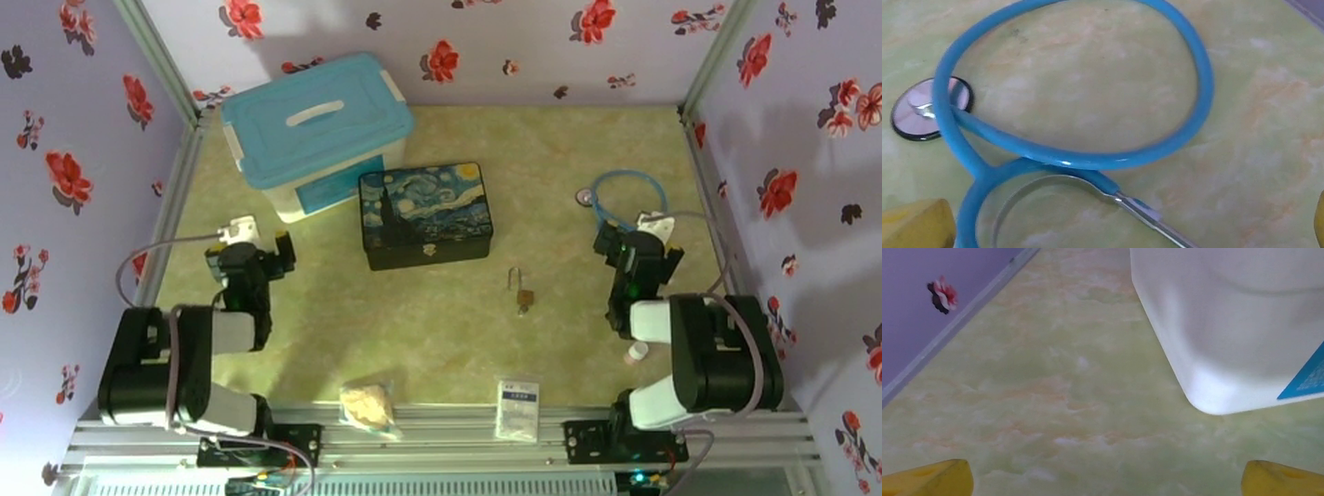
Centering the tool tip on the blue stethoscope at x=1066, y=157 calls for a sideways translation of 3.0 cm left.
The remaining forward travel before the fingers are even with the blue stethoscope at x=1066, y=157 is 6.7 cm.
